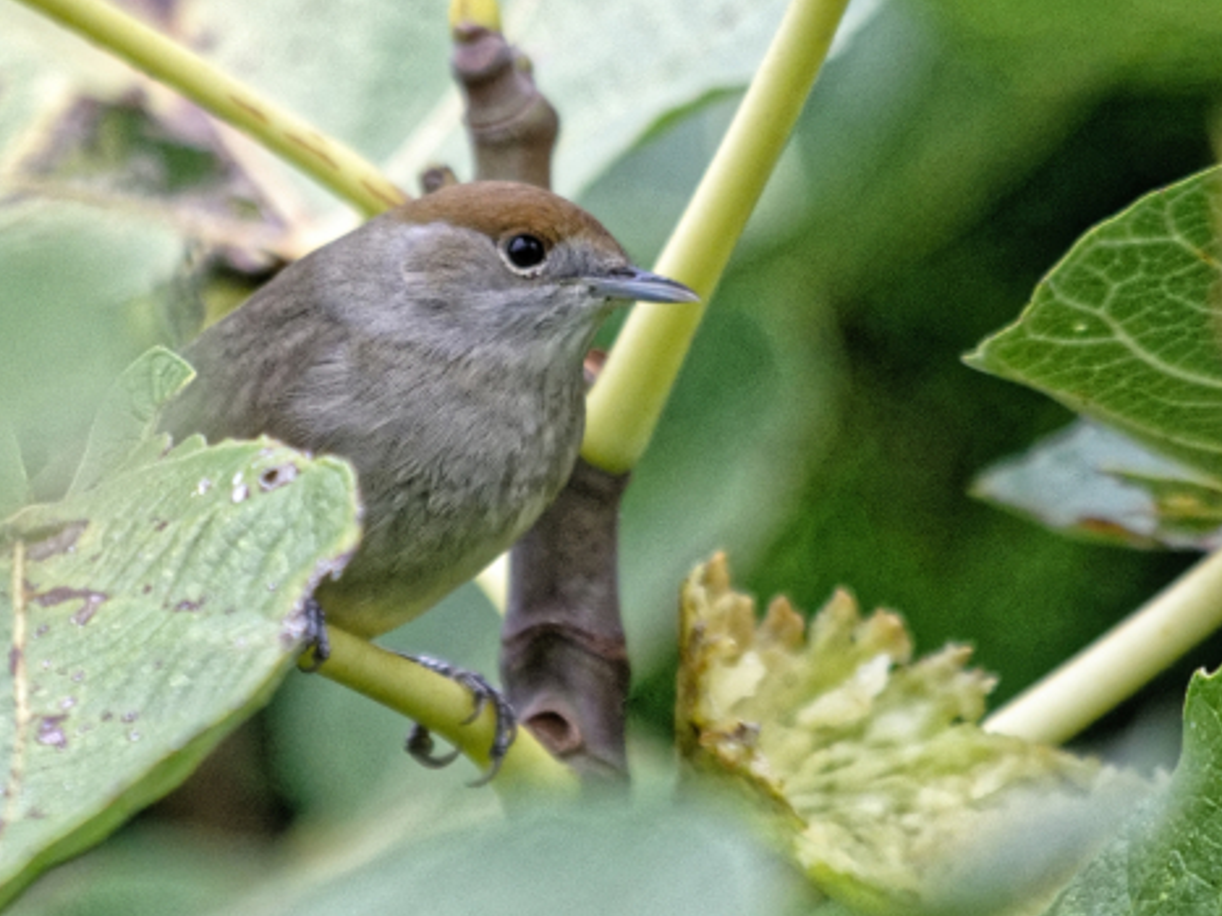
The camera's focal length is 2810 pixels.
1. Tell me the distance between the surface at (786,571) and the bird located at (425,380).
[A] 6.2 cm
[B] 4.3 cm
B
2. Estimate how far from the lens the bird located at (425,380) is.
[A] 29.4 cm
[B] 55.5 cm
A
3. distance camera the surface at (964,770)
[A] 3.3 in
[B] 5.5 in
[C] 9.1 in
C
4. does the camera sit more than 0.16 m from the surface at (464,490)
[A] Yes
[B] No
A
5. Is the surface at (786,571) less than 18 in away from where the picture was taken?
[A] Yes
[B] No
A
